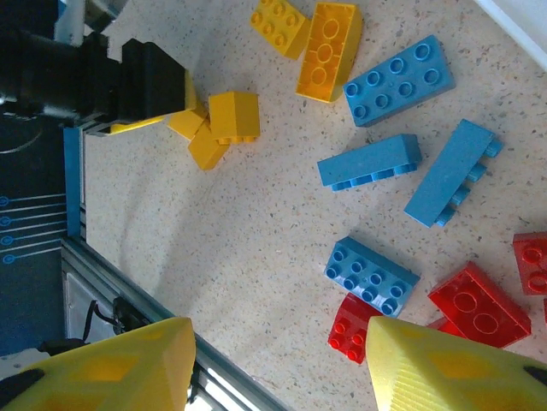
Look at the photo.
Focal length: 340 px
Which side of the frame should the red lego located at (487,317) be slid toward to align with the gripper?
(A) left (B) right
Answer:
(A)
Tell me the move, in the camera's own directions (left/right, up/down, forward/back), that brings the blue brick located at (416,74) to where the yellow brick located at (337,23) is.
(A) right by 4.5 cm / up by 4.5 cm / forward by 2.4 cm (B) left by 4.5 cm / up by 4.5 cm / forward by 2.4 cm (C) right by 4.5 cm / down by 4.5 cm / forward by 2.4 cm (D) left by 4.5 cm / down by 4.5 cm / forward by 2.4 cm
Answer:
(B)
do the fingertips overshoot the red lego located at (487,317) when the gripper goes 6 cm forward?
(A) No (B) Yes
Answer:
(A)
